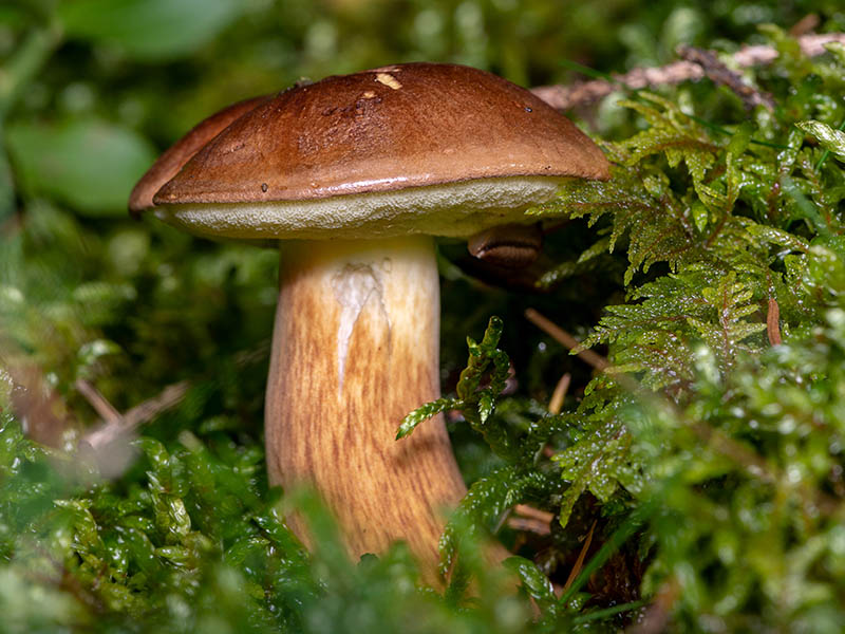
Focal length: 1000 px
- how wide the mushroom at (367, 265) is? A rough figure will do.
- 7cm
- How long is the mushroom cap at (371, 160), as best you can tell? A rough figure will do.
- 6cm
- Confirm or deny: the mushroom stalk at (360, 391) is wider than 5cm. Answer yes or no.
- no
- the thin brown stick at (131, 416) or the mushroom cap at (371, 160) nearer to camera
- the mushroom cap
